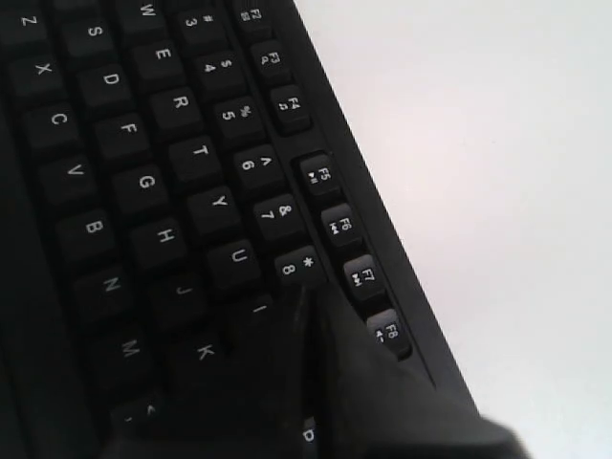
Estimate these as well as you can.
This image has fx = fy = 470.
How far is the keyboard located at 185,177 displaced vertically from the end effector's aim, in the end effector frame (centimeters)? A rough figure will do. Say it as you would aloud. Three centimetres up
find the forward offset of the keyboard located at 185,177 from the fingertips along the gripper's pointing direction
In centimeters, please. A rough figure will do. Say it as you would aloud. Five centimetres
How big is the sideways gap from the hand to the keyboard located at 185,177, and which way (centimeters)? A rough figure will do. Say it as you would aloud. Four centimetres left
